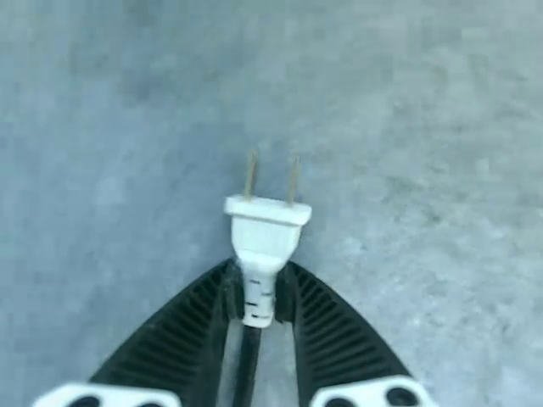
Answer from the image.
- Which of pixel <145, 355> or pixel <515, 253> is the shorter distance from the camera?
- pixel <145, 355>
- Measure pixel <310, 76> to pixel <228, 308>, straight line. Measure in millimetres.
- approx. 79 mm
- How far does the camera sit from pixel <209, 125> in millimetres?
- approx. 131 mm
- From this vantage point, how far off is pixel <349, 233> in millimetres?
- approx. 131 mm
